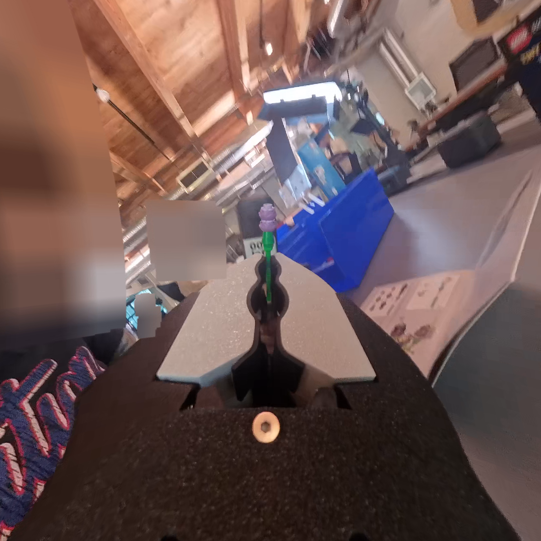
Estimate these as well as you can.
Pick the farther one: point (414, 302) or point (161, 113).

Looks like point (161, 113).

what is distance of point (522, 37) to the camera
Answer in centimeters.

Point (522, 37) sits about 21.2 cm away.

What's the distance from my viewpoint to point (117, 57) (centimeters)?

Maybe 252.8 cm.

